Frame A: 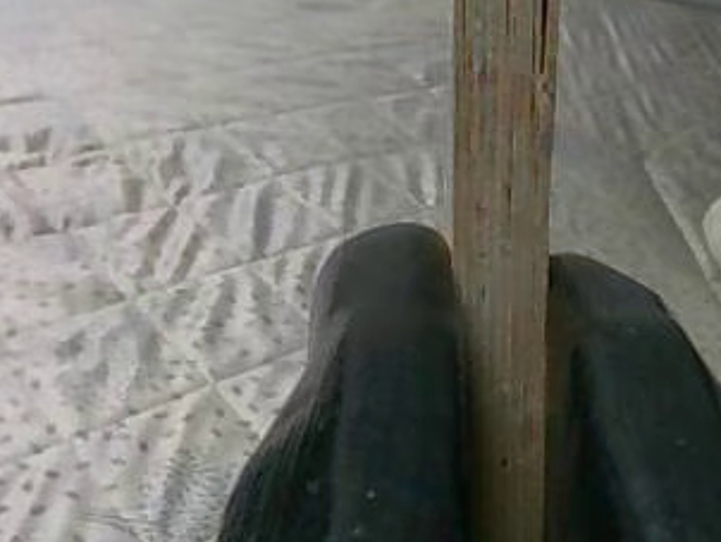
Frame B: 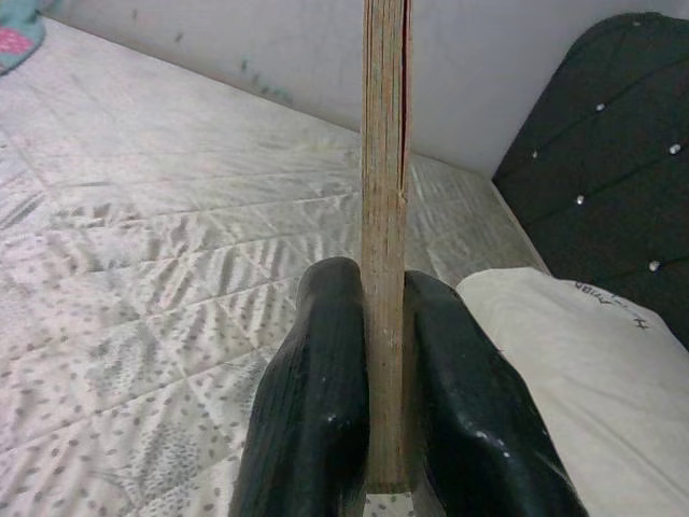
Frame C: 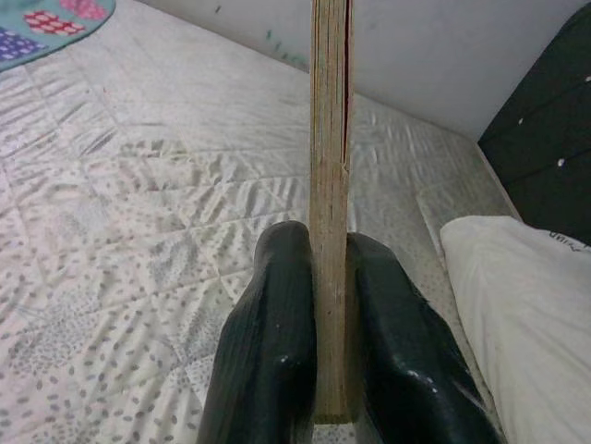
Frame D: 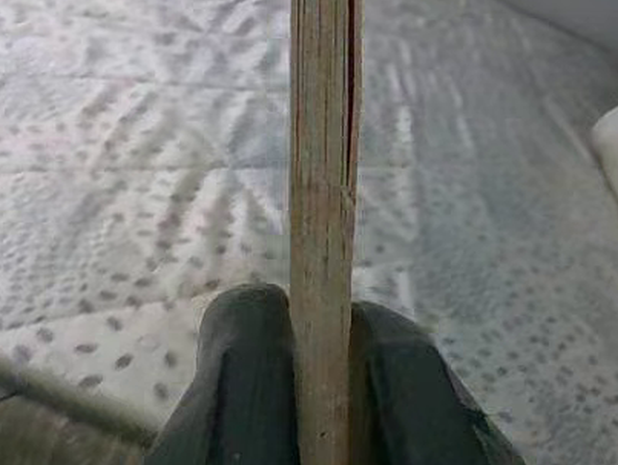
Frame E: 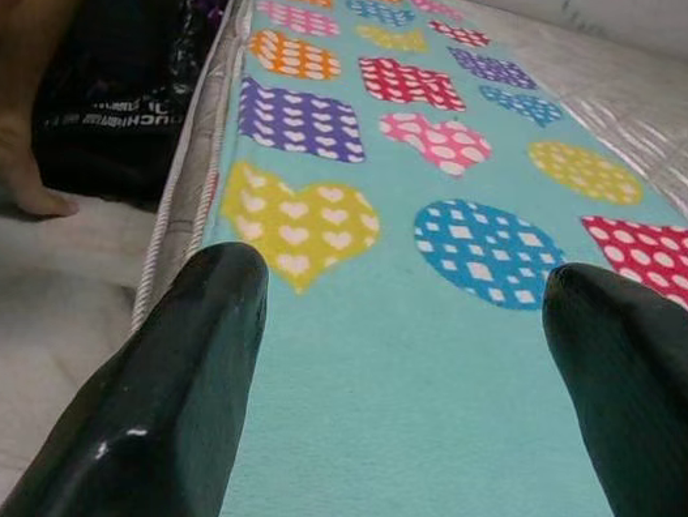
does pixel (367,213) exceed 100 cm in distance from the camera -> Nope.
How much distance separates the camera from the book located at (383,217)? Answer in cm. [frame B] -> 8.5 cm.
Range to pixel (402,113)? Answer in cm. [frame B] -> 8.7 cm.
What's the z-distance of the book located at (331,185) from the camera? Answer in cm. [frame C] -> 8.5 cm.
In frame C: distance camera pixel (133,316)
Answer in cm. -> 43.0 cm.
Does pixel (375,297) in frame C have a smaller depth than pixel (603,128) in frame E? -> Yep.
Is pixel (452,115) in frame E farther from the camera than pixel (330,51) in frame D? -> Yep.
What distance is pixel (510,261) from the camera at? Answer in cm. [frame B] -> 98.0 cm.
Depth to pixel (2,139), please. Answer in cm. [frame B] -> 65.7 cm.
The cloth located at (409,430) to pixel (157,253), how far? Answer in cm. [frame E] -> 22.5 cm.
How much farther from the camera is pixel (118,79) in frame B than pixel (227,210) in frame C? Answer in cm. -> 34.2 cm.
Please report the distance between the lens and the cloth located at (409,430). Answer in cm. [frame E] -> 26.0 cm.
